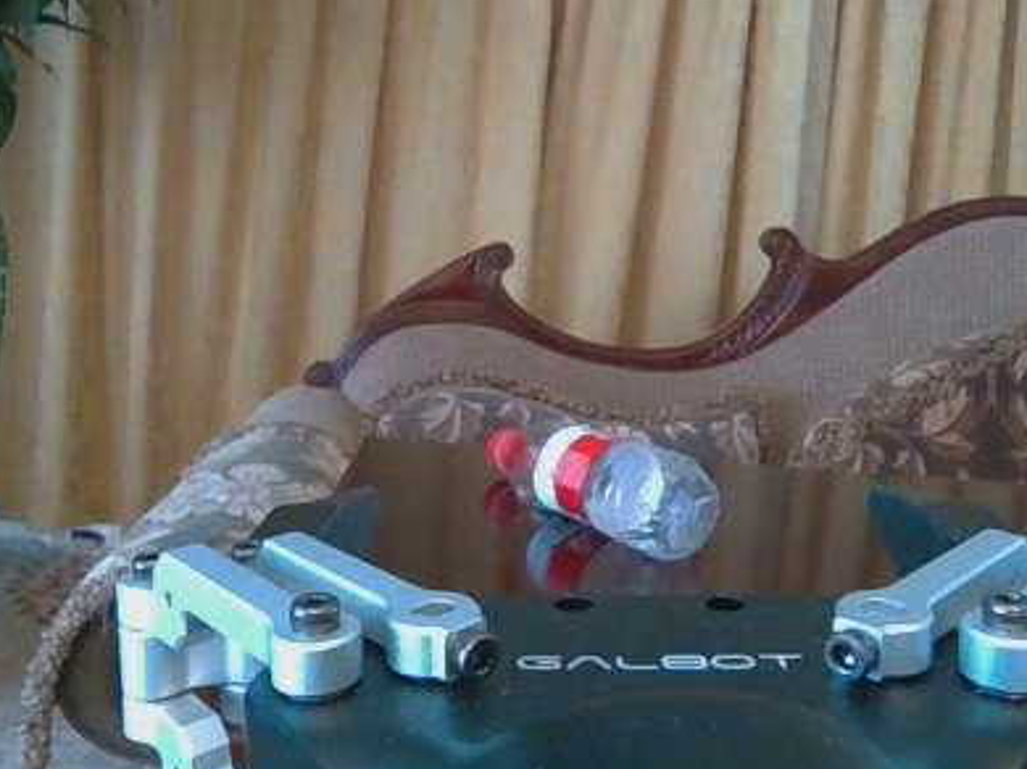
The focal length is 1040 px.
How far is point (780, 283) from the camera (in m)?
2.065
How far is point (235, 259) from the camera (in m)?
2.496
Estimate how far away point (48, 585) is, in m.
2.344
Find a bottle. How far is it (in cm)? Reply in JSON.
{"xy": [649, 496], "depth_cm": 62.2}
